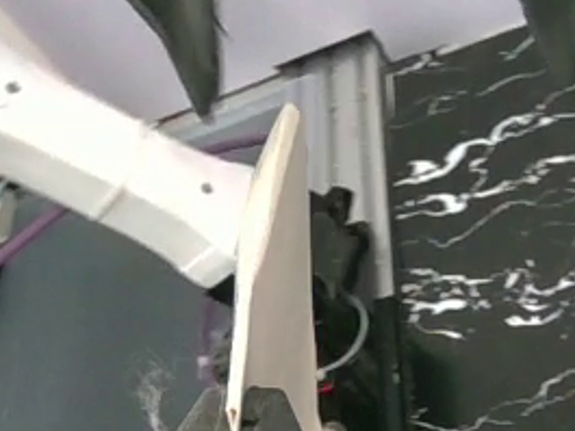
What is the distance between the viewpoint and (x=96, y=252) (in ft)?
2.842

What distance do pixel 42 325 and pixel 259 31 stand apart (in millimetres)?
327

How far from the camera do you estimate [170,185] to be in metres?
0.527

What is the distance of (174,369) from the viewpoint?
0.732m

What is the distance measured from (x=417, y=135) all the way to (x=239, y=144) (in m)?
0.175

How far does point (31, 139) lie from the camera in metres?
0.493

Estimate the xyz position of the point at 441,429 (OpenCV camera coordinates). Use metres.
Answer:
(0.098, 0.137, 0.588)

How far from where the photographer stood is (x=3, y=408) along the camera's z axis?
2.634 ft

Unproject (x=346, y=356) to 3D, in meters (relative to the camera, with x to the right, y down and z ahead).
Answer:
(0.039, 0.094, 0.621)

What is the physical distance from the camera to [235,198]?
1.787ft

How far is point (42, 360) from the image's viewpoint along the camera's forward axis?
81.3 centimetres

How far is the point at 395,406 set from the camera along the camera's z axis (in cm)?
60.9

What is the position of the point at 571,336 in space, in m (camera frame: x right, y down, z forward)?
(0.178, 0.077, 0.584)

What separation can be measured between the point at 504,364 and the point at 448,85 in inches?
10.48

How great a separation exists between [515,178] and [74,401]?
1.287 ft

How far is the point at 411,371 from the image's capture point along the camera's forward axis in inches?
24.64
